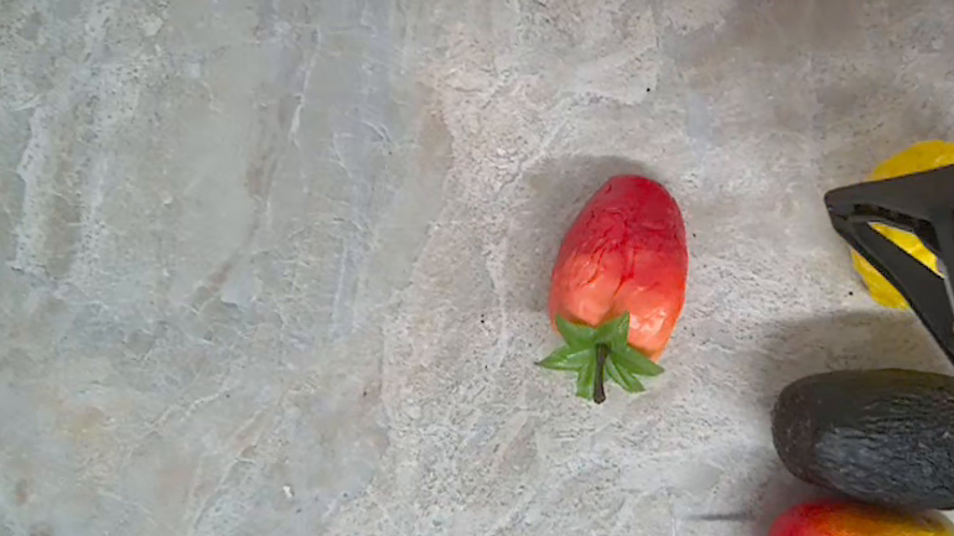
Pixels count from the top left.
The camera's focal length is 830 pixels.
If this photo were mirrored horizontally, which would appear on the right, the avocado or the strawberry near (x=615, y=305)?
The strawberry.

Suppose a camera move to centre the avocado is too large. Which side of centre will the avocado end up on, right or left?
Left.

